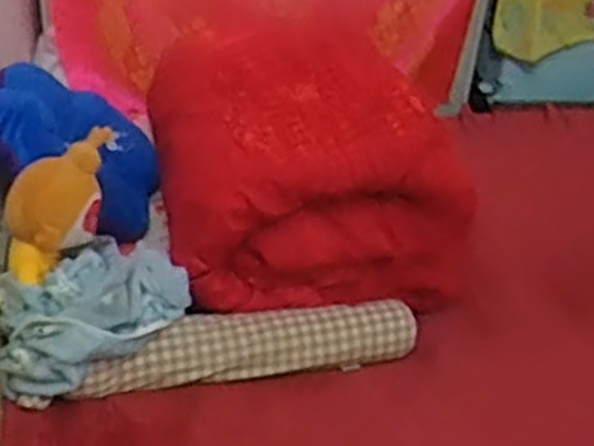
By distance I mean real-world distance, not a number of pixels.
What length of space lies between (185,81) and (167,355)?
0.535 meters

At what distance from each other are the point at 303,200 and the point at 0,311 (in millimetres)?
454

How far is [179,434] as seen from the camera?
3.916ft

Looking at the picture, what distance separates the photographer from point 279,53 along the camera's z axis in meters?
1.457

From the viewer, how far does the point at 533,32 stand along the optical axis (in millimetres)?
2077

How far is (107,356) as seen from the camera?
3.901 feet

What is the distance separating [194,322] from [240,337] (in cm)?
7.3

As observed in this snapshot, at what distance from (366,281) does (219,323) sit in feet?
0.771

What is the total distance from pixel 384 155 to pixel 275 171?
0.165 metres

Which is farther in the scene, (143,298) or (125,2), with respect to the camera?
(125,2)

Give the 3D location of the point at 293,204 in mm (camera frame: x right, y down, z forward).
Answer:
(-6, -26, 1261)

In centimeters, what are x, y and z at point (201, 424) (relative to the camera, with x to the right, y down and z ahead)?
(-13.2, 27.8, 120.4)

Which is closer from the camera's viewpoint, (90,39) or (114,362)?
(114,362)

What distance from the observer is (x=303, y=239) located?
1298mm

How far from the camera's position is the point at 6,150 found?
4.423 feet

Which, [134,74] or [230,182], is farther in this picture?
[134,74]

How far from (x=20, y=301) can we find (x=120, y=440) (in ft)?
0.773

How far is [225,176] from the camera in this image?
1239 millimetres

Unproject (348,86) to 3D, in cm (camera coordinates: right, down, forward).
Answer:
(8.3, -22.0, 140.3)

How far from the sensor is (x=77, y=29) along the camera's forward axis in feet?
6.052

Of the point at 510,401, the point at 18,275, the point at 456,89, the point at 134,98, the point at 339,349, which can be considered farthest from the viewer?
the point at 456,89

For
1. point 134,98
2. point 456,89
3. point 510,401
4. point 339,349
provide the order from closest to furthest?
1. point 339,349
2. point 510,401
3. point 134,98
4. point 456,89

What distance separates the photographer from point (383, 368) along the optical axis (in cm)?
136.4
